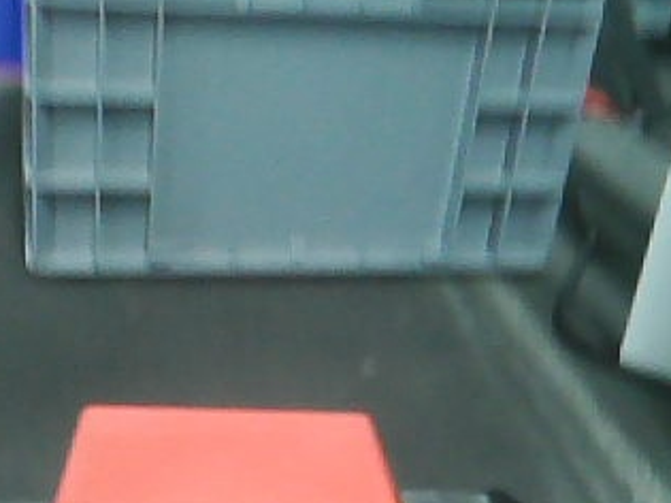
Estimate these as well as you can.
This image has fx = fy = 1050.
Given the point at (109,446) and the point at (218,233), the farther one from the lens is the point at (218,233).
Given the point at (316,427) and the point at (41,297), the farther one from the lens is the point at (41,297).
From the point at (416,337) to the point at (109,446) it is 621 mm.
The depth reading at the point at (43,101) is 690 mm.
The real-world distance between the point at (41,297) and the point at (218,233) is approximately 137 mm.
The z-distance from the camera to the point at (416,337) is 721 mm.
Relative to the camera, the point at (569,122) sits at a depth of 793 mm.
